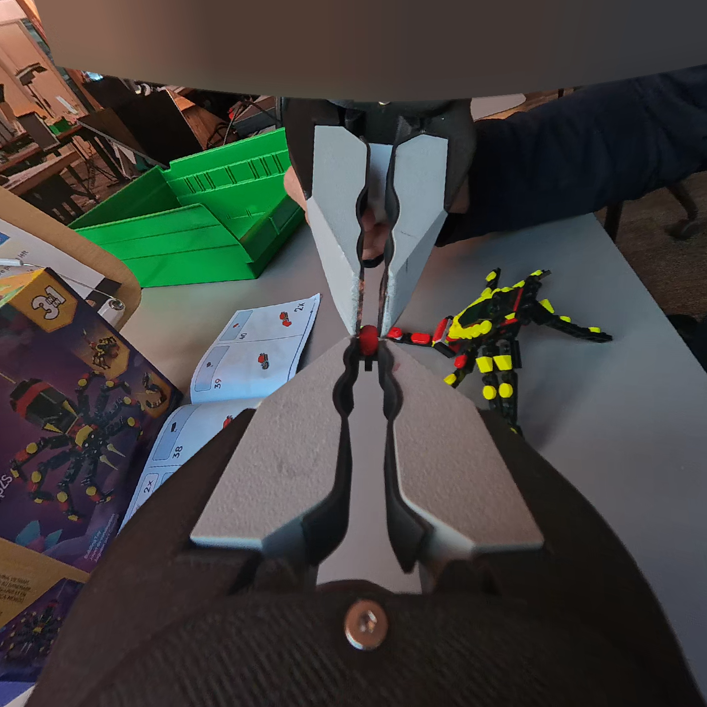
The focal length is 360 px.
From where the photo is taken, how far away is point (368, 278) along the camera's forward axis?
364 millimetres

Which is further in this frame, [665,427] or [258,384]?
[258,384]

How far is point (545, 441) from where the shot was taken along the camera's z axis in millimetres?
195

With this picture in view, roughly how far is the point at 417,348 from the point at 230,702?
25.2cm

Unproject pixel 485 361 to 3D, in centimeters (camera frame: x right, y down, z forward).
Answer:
(7.8, 0.5, 20.7)

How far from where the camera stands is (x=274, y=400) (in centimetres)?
9.8

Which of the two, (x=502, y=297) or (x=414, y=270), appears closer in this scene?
(x=414, y=270)

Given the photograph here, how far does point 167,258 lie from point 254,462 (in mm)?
473

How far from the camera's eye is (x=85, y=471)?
0.238 meters

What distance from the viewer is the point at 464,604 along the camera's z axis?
0.160 feet

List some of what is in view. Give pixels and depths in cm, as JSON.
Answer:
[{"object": "green bin", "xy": [203, 220], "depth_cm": 39.9}, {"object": "open instruction booklet", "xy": [249, 354], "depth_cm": 33.6}, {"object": "grey table", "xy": [613, 432], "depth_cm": 18.6}, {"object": "lego box", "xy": [37, 446], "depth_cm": 21.5}, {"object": "dark sleeve", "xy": [613, 151], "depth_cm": 29.1}]

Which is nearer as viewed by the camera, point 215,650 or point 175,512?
point 215,650

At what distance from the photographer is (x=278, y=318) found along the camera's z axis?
374 millimetres

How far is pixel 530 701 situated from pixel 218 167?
679mm

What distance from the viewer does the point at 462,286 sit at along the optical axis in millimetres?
314

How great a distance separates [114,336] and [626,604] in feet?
1.062

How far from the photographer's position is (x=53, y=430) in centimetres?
22.6

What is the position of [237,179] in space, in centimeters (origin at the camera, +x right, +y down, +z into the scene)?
(-18.0, -27.0, 58.7)
